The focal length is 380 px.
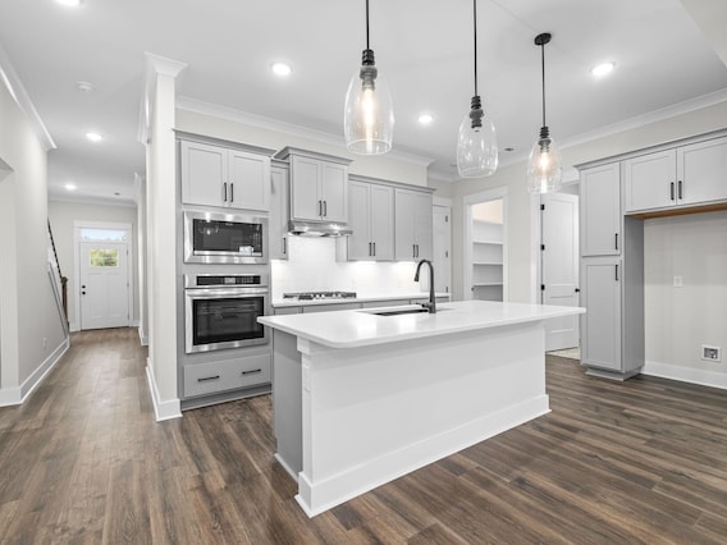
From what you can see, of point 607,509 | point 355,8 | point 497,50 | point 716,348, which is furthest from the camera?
point 716,348

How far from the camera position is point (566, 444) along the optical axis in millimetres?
2655

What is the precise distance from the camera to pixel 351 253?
491 centimetres

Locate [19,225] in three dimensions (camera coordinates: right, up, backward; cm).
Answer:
(-350, 48, -394)

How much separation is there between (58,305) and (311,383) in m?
5.70

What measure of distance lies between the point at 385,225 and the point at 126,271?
7.08 m

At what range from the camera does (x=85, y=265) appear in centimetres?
865

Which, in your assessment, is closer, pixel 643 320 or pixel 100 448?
pixel 100 448

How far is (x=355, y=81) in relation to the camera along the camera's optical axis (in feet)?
6.20

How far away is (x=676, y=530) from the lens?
5.78 feet

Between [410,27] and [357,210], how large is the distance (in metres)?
2.40

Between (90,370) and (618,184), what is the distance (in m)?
6.67

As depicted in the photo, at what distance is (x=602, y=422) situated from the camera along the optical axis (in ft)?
9.91

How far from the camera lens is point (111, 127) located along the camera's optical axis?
4665 millimetres

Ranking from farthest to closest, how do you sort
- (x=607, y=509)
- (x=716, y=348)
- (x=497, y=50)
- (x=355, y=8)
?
1. (x=716, y=348)
2. (x=497, y=50)
3. (x=355, y=8)
4. (x=607, y=509)

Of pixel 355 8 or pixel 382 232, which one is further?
pixel 382 232

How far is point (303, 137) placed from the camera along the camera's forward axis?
4.81 meters

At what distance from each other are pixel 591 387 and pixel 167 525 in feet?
12.9

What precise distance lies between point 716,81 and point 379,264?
4.00 metres

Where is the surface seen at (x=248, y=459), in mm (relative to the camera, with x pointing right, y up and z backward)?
(-743, -1218, -2496)

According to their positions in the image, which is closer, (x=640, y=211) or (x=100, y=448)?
(x=100, y=448)

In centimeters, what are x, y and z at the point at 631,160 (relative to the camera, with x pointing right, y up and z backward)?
(283, 118, -401)

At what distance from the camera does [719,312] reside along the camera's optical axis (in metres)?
3.86
